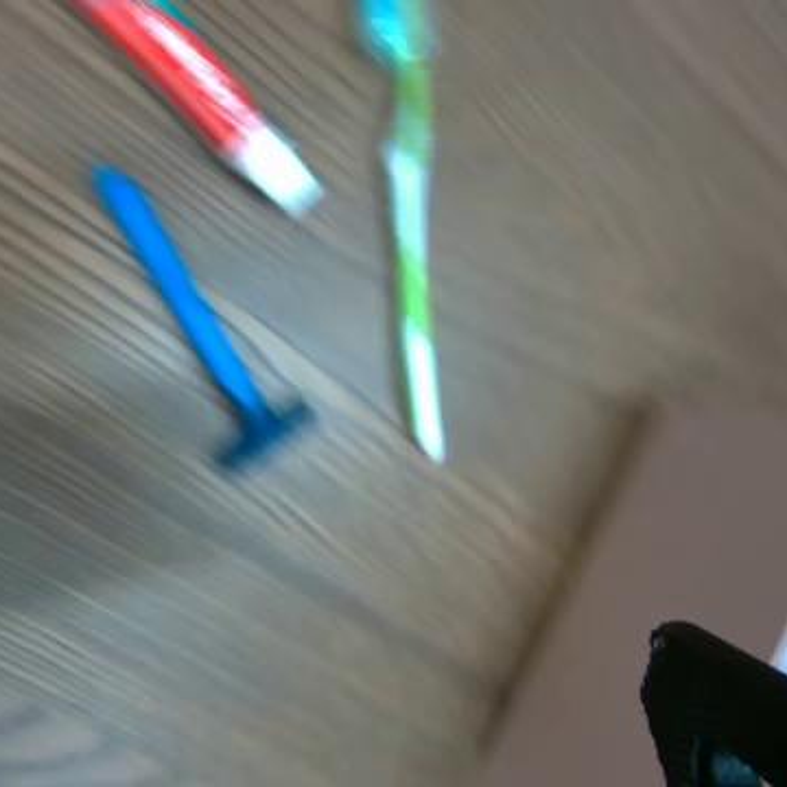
Q1. from the fingertips, is the razor located at (186, 318) under 0.27 meters away
A1. yes

